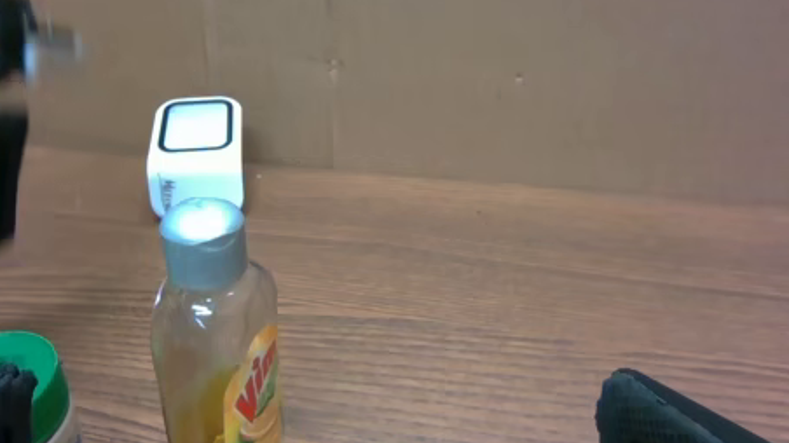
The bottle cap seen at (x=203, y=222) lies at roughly 20.6cm from the camera.
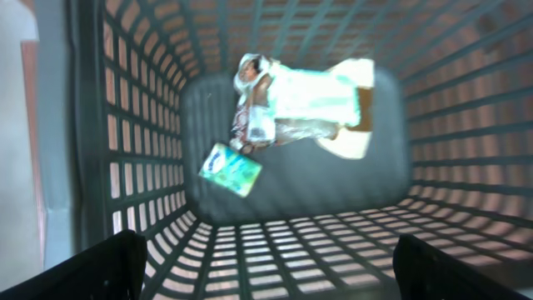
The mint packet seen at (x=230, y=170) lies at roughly 38.1cm from the camera.
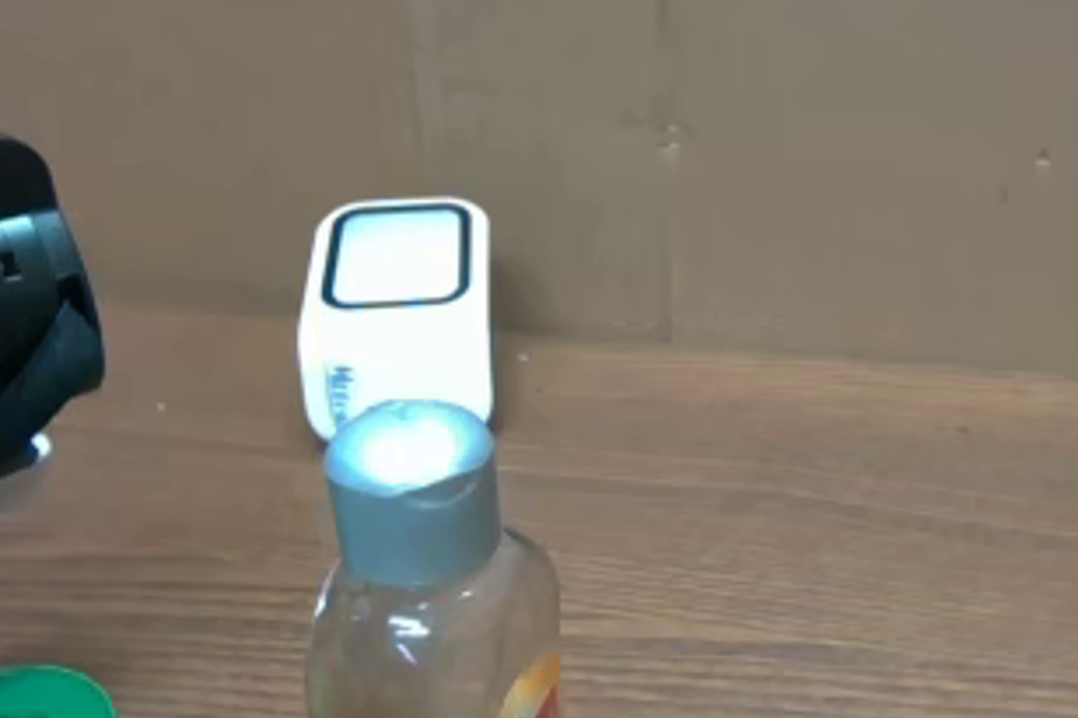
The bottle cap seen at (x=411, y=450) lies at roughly 20.6cm from the camera.
